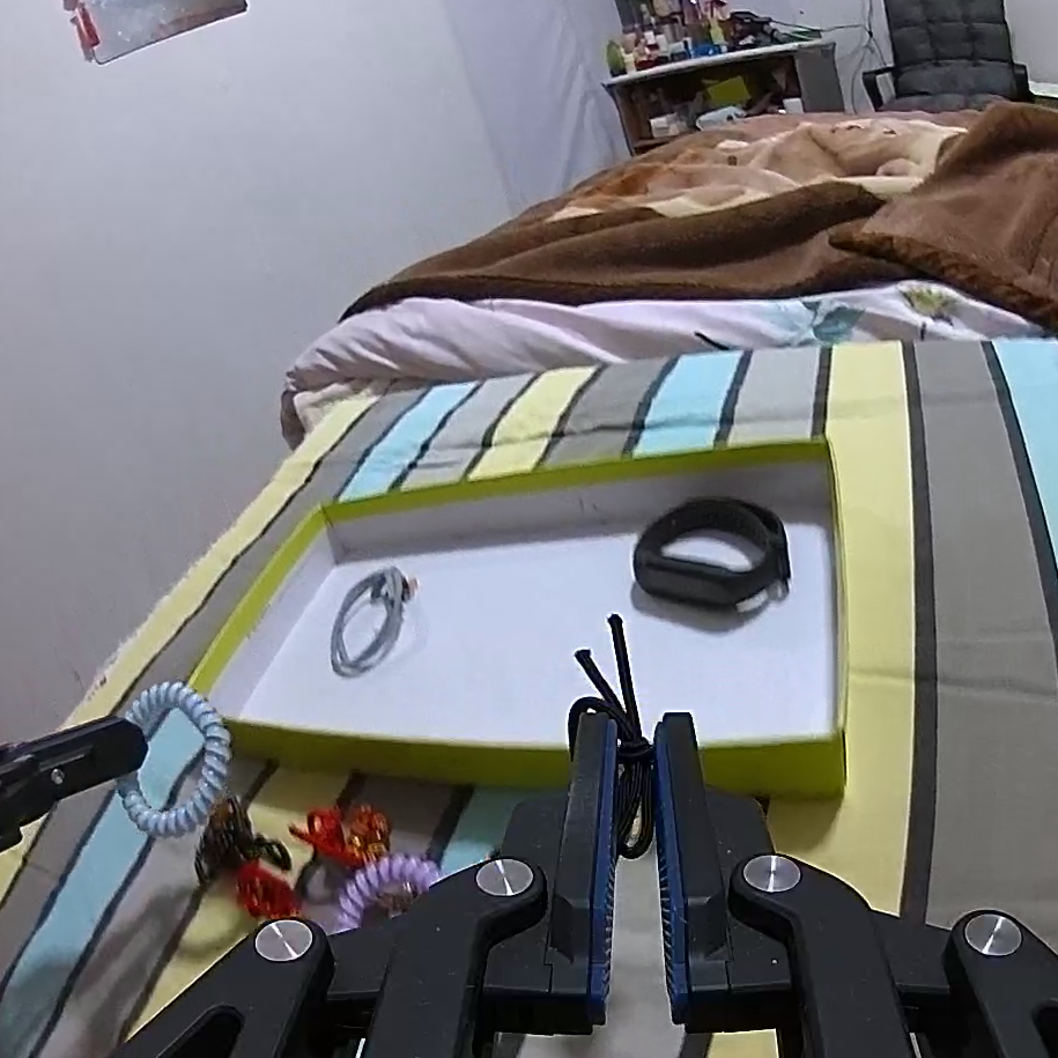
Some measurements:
Q: In this photo, which way must the black wristband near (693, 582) travel vertically to reach the striped bed cover near (1052, 754): up or down?
[A] up
[B] down
A: [B]
Q: Would a person carrying the striped bed cover near (1052, 754) over to the black wristband have to move it toward the right or the left side of the photo?
[A] left
[B] right
A: [A]
Q: Is the width of the black wristband over 13 centimeters?
[A] Yes
[B] No
A: [B]
